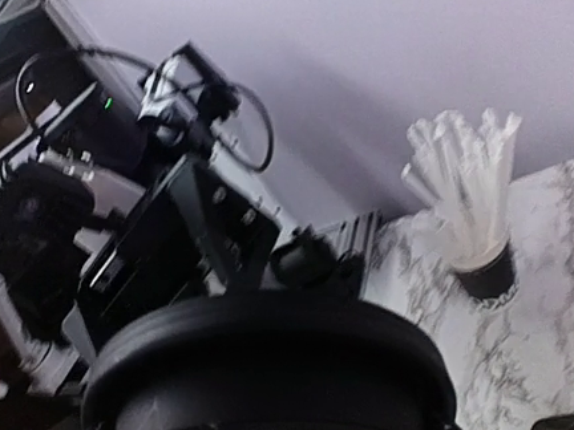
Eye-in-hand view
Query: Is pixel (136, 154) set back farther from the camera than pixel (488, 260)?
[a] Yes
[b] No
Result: b
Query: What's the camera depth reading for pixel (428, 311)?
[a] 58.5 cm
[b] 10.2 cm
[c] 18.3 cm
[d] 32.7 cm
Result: a
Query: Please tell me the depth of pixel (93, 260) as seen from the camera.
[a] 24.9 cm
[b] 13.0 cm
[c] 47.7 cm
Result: a
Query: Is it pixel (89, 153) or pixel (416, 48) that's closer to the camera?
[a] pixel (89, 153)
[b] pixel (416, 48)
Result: a
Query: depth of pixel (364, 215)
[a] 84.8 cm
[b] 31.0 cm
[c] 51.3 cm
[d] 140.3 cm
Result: a
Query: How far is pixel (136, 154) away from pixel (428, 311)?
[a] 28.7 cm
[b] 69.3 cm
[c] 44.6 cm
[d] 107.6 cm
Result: c
